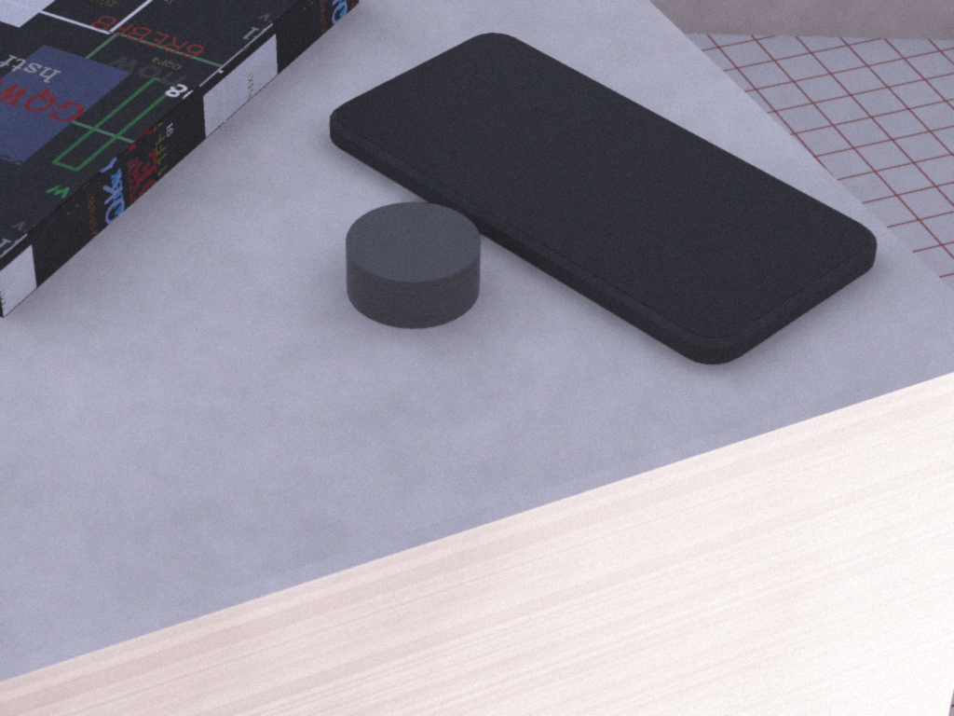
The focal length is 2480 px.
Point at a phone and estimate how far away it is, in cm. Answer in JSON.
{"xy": [606, 196], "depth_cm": 66.6}
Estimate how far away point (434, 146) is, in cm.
68.3
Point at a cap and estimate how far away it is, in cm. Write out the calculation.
Position in the image: (413, 265)
Edges: (346, 265), (480, 265)
Size in the image = 480 − 346 = 134 px
Real size ≈ 3.4 cm
Depth = focal length × real size ÷ size in the image = 2480 × 3.4 ÷ 134 = 62.9 cm
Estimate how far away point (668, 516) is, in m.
0.604
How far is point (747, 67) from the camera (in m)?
3.321
